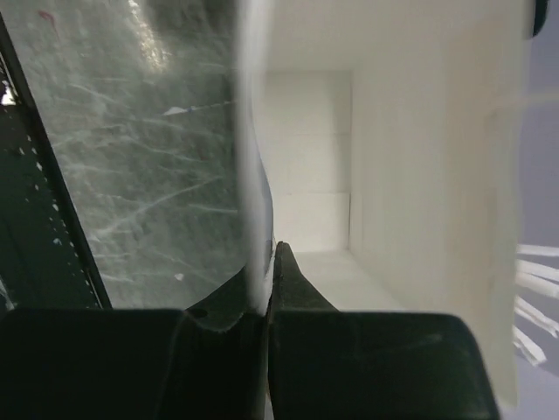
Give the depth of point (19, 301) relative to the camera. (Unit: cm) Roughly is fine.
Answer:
That's 31 centimeters.
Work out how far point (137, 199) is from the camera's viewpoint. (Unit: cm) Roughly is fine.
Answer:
I'd say 35 centimeters.
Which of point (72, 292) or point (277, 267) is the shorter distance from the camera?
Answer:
Point (277, 267), by the look of it.
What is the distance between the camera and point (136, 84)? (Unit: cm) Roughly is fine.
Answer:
It's about 33 centimeters away.
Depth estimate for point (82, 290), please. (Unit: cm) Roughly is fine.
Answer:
34 centimeters from the camera.
